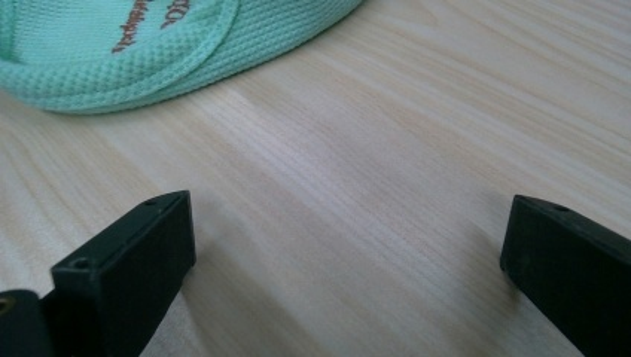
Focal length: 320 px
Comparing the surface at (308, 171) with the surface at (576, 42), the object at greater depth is the surface at (576, 42).
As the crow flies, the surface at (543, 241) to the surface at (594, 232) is 0.01 m.
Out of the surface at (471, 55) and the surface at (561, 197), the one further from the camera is the surface at (471, 55).
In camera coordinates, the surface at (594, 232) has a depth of 0.06 m.
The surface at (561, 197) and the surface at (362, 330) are 0.08 m apart.
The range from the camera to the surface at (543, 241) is 0.07 m.
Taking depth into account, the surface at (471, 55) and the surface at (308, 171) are 0.09 m apart.
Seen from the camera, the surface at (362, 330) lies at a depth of 0.09 m.
